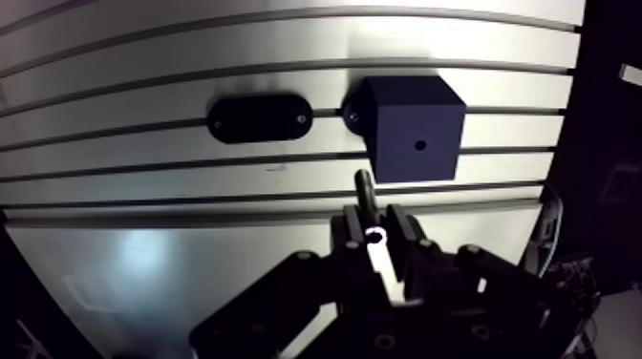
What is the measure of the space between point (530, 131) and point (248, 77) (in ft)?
1.029

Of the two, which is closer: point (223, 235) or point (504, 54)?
point (504, 54)

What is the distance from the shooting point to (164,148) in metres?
0.378

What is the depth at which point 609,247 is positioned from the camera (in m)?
1.852

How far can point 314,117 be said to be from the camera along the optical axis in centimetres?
35.9

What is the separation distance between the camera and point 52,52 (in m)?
0.306

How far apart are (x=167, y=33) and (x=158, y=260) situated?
301 mm

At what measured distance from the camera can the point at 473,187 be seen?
0.408m

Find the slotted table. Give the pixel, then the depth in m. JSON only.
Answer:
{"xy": [143, 273], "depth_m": 0.482}

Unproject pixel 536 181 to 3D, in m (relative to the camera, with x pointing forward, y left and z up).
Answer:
(0.404, -0.294, 0.002)

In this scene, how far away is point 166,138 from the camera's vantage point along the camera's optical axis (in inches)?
14.61

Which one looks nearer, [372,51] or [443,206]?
[372,51]

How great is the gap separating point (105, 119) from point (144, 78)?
73 millimetres

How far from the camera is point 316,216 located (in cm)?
42.6

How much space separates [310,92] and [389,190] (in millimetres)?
147

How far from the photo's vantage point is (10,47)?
29.6 cm

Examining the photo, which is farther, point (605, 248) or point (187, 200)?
point (605, 248)

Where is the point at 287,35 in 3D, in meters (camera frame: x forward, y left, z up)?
(0.310, 0.018, 0.132)
